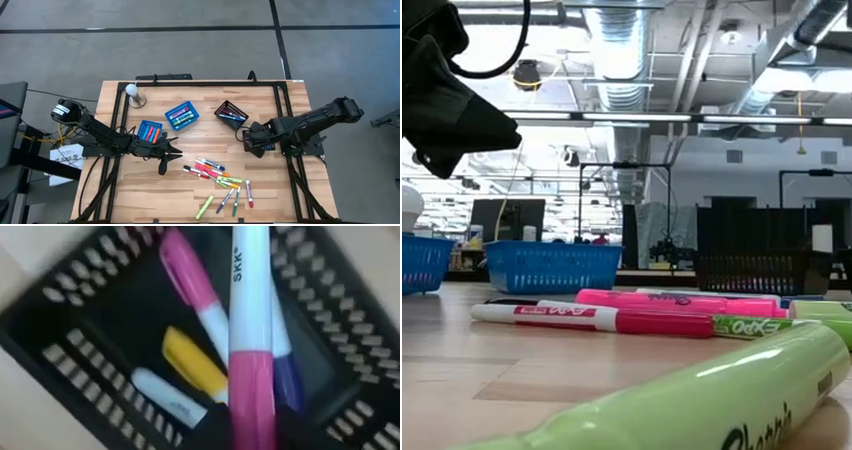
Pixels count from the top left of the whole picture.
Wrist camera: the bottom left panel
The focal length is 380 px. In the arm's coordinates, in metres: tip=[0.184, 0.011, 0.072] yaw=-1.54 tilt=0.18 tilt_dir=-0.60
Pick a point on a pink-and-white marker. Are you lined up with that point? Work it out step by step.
Pink-and-white marker: at (247, 314)
Spot straight below the gripper: (250, 415)
Offset right in the image ≈ -0.001 m
Offset up in the image ≈ 0.029 m
Image right, in the arm's axes = (cos(yaw), sin(yaw)) = (cos(-1.54), sin(-1.54)) = (0.031, -1.000)
Image up, in the arm's axes = (-sin(yaw), cos(yaw)) = (1.000, 0.031)
Move = offset right · image right + offset up · image up = -0.001 · (0.031, -1.000) + 0.029 · (1.000, 0.031) = (0.029, 0.002) m
Target = tip + move = (0.184, 0.011) + (0.029, 0.002) = (0.213, 0.013) m
Length of the move = √(0.029² + 0.002²) = 0.029 m
Lined up (within 0.02 m)? 0.029 ≥ 0.02, so no
